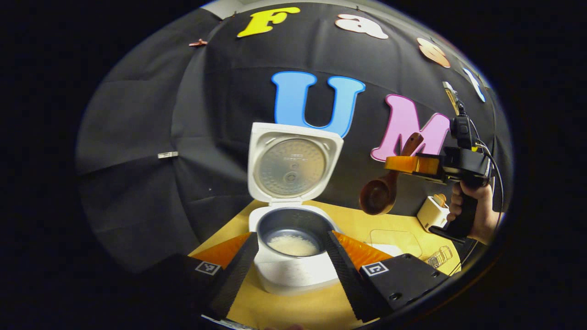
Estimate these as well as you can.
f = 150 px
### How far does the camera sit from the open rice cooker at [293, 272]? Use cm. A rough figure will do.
Approx. 17 centimetres.

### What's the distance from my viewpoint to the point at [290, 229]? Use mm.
Approx. 439 millimetres.

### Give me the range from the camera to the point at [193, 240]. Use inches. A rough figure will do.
Approx. 23 inches.

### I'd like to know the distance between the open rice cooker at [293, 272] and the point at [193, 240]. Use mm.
Approx. 738 millimetres.

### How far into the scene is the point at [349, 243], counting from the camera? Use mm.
Approx. 110 millimetres.

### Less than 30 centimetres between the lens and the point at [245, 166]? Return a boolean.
False

